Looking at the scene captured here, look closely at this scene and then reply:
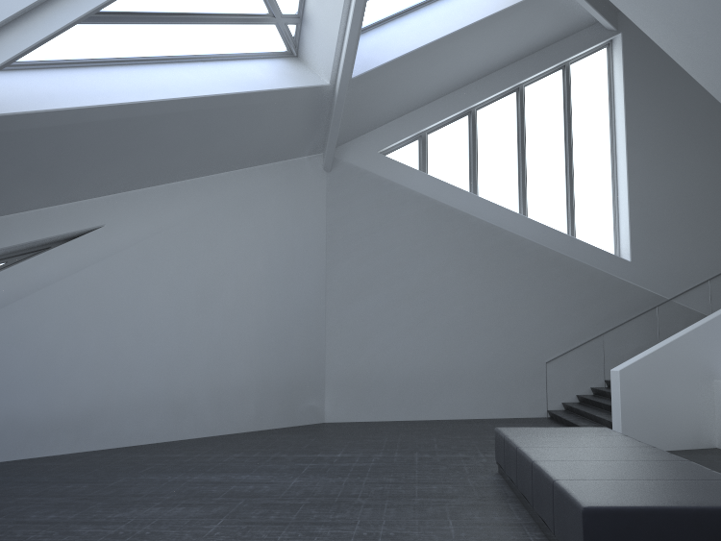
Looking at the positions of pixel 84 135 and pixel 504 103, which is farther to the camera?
pixel 504 103

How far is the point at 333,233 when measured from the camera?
63.0ft

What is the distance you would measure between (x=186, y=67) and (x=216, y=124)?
1124 millimetres

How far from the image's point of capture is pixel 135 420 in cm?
1457

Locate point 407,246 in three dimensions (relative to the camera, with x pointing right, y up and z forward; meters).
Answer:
(1.07, 0.55, 19.54)

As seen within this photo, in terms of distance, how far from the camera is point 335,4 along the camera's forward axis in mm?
15922

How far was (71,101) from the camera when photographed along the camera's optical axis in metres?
12.7

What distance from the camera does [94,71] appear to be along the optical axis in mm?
13589

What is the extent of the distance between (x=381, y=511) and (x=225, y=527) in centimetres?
158

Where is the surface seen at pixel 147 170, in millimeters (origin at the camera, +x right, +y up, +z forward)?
(-3699, 1742, 14902)

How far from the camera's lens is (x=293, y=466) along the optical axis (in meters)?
11.9

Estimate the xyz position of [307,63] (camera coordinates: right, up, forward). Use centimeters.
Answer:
(-111, 428, 1756)

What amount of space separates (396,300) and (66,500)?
35.7 ft

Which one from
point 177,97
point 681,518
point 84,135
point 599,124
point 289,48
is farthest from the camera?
point 599,124

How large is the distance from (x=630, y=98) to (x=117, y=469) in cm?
1548

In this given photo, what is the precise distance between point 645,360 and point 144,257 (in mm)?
8522

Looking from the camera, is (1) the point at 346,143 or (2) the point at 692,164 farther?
(2) the point at 692,164

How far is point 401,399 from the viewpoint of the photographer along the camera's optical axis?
1919 centimetres

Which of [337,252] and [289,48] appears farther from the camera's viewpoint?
[337,252]

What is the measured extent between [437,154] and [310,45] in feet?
15.7

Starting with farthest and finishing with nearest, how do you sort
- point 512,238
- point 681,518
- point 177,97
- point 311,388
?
point 512,238
point 311,388
point 177,97
point 681,518

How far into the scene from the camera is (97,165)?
13.8 metres

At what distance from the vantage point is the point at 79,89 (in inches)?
511
